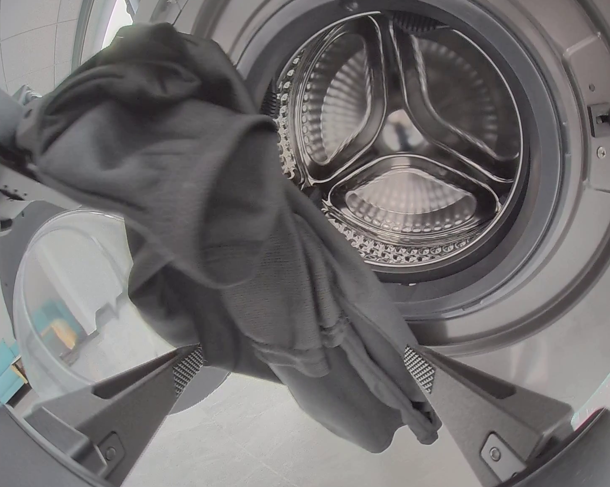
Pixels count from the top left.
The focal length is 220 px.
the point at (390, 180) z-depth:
441 mm.
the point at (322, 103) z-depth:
437 mm.
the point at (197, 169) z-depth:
52 mm.
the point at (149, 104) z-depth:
61 mm.
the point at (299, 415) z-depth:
452 mm.
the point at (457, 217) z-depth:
400 mm.
